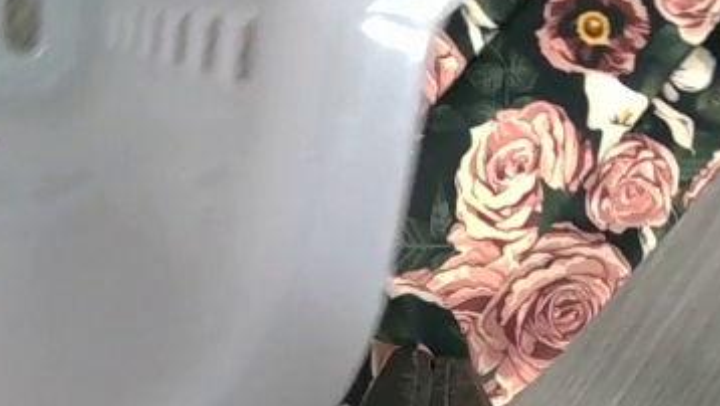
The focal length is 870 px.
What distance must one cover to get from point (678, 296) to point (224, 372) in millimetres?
156

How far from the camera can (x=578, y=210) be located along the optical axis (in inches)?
7.36

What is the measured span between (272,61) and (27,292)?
0.184 feet

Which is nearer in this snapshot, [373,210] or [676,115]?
[373,210]

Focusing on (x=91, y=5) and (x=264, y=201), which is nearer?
(x=264, y=201)

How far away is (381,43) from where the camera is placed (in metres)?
0.079

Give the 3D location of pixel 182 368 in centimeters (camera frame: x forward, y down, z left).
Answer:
(9.0, 1.7, 1.8)

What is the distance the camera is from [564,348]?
0.192m

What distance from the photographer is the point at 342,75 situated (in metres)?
0.080

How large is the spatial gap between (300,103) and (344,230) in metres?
0.012

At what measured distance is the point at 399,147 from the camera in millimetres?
81

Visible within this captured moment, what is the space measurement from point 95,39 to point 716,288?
15.5 cm

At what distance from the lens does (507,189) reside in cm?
18.4

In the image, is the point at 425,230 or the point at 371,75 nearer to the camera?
the point at 371,75

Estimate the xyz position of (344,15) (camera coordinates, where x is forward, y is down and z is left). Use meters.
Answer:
(0.079, -0.016, 0.001)

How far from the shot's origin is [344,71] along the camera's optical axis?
80 mm

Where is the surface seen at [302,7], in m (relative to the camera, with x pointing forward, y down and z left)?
(0.080, -0.017, 0.005)

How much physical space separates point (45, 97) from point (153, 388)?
0.099 meters

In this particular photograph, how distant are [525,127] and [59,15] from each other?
94mm

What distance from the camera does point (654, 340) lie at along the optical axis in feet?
0.694

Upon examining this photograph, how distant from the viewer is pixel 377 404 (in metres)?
0.117
